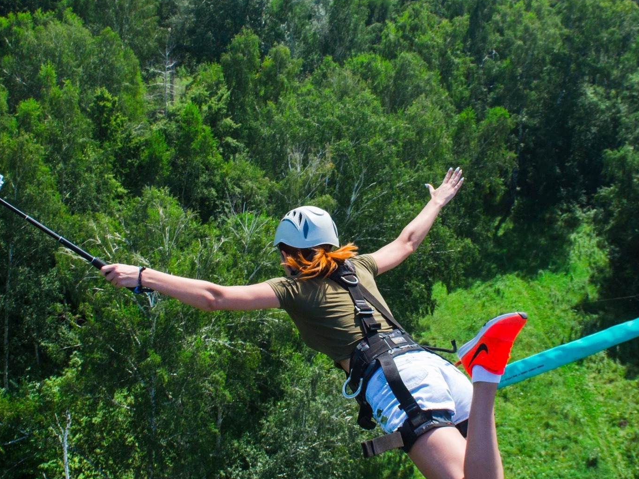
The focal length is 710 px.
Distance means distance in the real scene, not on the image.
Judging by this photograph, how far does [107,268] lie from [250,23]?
176 ft

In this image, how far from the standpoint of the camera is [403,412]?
6.39 metres

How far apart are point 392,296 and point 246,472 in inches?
411

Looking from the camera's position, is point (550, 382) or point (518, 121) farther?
point (518, 121)

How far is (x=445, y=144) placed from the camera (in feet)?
110

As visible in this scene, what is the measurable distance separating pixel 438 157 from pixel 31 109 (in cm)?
1847

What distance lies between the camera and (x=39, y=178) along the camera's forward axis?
25573 mm

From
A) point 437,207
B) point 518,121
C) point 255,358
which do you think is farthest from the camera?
point 518,121

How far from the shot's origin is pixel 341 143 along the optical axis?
95.4 feet

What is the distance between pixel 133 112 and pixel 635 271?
28.4 m

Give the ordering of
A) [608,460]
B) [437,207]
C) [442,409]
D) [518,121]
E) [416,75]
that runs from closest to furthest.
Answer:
1. [442,409]
2. [437,207]
3. [608,460]
4. [416,75]
5. [518,121]

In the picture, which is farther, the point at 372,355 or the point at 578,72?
the point at 578,72

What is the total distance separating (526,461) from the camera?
2836 centimetres

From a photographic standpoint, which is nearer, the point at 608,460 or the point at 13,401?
the point at 13,401

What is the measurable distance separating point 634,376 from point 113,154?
26.2 meters

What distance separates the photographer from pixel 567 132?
48203 millimetres

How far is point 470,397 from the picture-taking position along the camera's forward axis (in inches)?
263

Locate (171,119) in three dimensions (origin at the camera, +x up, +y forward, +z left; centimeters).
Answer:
(646, 3802, 802)

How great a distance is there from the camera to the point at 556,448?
29.0 m

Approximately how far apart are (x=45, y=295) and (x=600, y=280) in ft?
98.1

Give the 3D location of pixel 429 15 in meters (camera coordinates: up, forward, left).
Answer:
(15.58, 50.38, -7.55)

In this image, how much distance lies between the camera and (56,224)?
2582cm

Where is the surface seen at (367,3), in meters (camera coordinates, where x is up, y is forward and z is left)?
(19.09, 58.27, -3.82)
